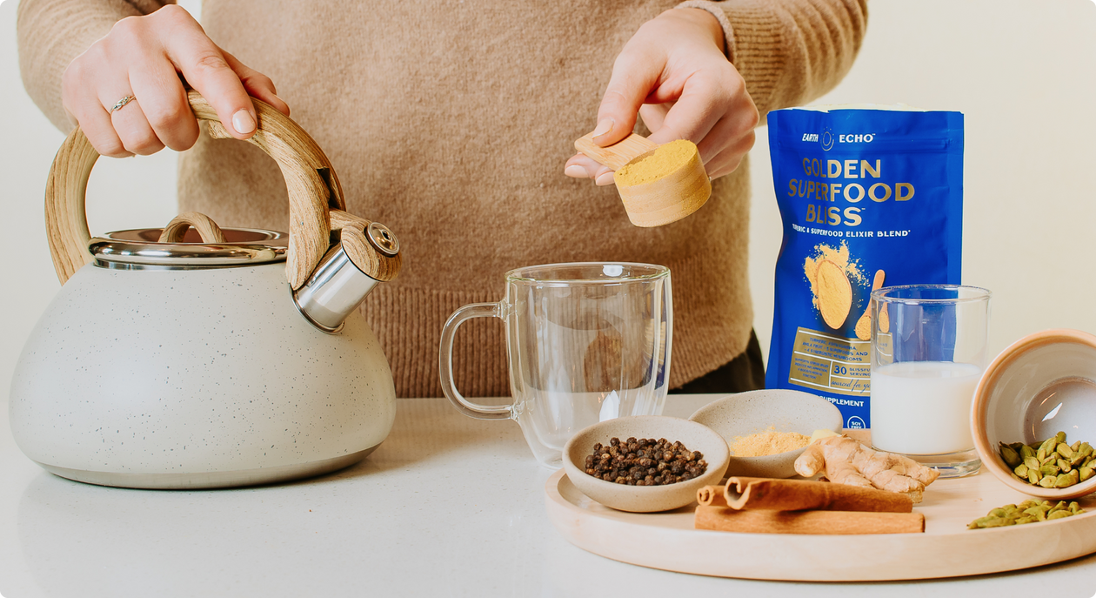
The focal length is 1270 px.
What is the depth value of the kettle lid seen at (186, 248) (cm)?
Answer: About 73.8 cm
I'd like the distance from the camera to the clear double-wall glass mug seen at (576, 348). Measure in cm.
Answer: About 76.5 cm
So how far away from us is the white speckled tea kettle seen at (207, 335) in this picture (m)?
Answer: About 0.724 m
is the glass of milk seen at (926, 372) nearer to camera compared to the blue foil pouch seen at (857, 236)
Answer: Yes
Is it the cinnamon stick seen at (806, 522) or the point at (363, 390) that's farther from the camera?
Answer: The point at (363, 390)
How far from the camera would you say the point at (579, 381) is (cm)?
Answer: About 77.3 cm
